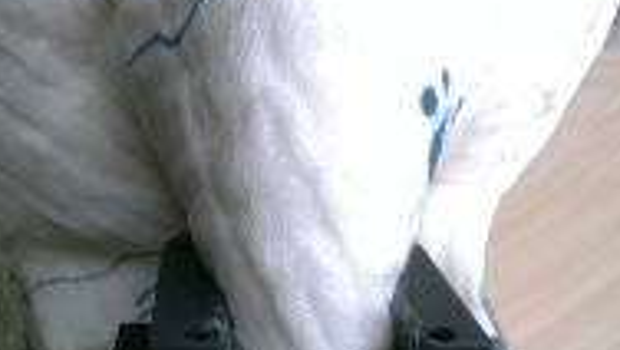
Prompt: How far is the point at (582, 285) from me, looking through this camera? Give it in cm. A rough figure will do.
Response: Around 41 centimeters.

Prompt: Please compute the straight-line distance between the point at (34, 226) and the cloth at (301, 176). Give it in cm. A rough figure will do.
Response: Around 5 centimeters.

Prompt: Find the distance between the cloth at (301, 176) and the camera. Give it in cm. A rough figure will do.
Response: Around 8 centimeters.

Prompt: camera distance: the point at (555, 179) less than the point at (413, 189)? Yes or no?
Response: No.

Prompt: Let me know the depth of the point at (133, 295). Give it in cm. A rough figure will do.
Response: Around 11 centimeters.

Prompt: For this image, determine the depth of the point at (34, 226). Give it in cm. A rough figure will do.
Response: Around 10 centimeters.

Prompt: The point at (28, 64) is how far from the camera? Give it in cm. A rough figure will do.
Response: Around 9 centimeters.

